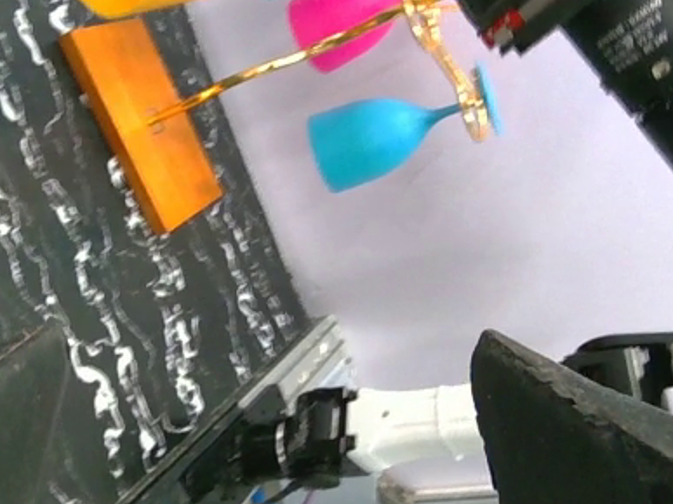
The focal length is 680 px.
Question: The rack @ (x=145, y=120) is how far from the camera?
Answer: 67.4 cm.

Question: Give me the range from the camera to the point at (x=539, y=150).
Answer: 78.5 cm.

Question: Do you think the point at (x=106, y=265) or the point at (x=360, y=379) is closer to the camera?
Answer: The point at (x=106, y=265).

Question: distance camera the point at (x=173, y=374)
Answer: 64.7 cm.

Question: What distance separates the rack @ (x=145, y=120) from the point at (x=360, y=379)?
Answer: 49.3 cm.

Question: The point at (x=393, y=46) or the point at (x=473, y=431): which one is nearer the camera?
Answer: The point at (x=473, y=431).

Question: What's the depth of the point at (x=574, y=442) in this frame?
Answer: 9.9 cm.

